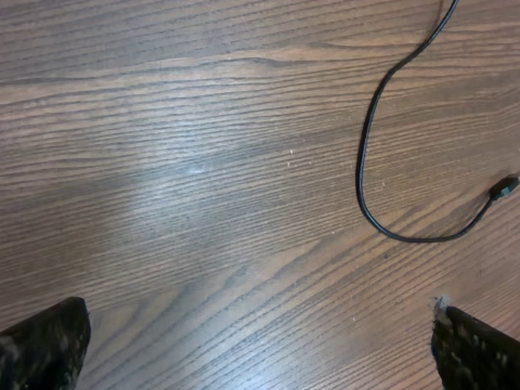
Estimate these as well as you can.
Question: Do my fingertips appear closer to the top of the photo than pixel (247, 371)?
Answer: Yes.

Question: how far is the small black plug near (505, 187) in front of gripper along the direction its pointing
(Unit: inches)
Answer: I'd say 10.7 in.

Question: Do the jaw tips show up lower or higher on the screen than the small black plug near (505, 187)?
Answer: In the photo, the jaw tips appear lower than the small black plug near (505, 187).

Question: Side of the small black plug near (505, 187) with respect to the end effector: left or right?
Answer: Pretty sure it's right.

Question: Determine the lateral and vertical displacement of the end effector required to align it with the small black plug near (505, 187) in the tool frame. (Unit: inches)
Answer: Move the gripper 10.2 in to the right and 3.4 in down.

